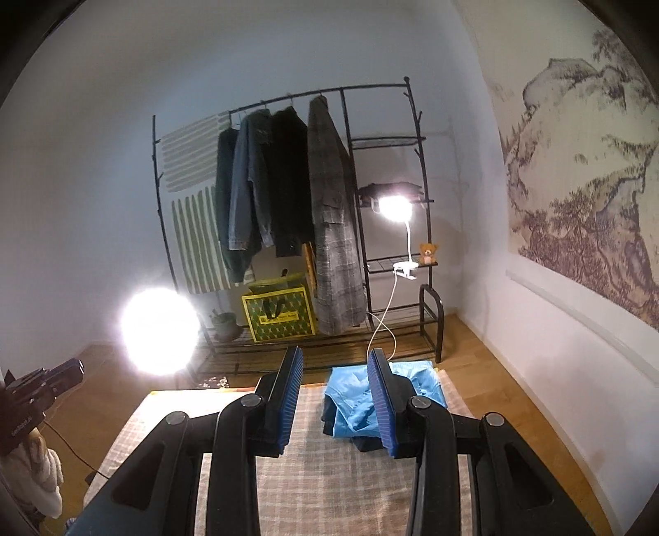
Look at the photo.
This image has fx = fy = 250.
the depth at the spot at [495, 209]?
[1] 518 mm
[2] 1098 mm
[2]
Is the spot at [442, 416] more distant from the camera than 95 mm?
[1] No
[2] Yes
[1]
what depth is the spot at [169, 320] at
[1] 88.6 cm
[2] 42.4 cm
[1]
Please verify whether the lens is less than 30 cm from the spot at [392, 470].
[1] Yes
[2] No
[2]
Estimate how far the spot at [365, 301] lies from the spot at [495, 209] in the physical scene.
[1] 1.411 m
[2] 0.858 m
[2]
